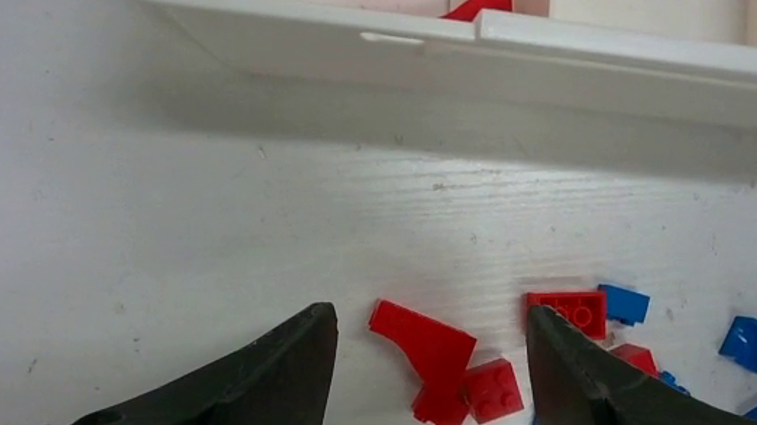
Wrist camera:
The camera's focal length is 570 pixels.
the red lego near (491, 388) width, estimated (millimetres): 16
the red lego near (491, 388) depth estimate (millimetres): 179
